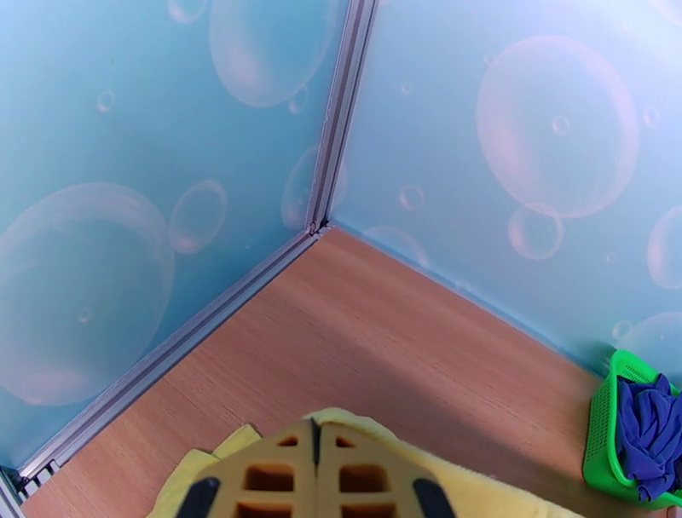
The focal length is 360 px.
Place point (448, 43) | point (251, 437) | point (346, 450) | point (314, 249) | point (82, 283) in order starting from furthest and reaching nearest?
point (314, 249) > point (448, 43) > point (251, 437) > point (82, 283) > point (346, 450)

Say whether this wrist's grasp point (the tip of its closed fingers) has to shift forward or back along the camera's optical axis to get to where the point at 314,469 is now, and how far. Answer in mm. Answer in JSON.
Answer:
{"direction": "back", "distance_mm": 25}

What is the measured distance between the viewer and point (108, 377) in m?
0.381

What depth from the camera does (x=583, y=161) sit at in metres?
0.417

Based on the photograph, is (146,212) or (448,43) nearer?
(146,212)

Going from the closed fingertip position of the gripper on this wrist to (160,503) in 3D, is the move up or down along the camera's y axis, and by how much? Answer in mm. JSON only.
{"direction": "down", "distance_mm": 206}

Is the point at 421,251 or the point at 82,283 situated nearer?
the point at 82,283

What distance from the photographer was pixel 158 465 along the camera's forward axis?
1.033 ft

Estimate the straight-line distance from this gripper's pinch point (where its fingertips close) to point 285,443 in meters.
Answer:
0.018

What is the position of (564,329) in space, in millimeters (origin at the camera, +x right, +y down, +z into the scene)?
(476, 130, 562)

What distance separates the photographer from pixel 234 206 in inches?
18.74

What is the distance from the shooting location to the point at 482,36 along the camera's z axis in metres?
0.410

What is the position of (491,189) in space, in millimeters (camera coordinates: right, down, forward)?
(283, -121, 535)

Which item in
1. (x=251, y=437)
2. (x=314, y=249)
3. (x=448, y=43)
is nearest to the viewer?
(x=251, y=437)

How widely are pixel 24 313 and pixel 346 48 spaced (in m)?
0.564

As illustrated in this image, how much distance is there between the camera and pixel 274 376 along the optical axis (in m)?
0.431

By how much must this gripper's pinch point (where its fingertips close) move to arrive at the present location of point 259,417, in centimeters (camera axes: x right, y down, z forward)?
(-7.3, 13.2, 29.6)

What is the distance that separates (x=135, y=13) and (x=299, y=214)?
0.452m

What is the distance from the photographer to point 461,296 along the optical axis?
0.580 m

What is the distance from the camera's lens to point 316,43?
44.6 cm

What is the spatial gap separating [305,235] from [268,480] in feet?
1.971

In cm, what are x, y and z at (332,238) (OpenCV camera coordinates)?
(2.2, -4.3, 65.2)

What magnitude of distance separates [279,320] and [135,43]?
39.5 centimetres

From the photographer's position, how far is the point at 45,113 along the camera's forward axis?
20.2cm

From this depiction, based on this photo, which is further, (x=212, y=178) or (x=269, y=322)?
(x=269, y=322)

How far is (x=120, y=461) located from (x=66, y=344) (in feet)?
0.473

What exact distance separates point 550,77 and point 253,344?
579 millimetres
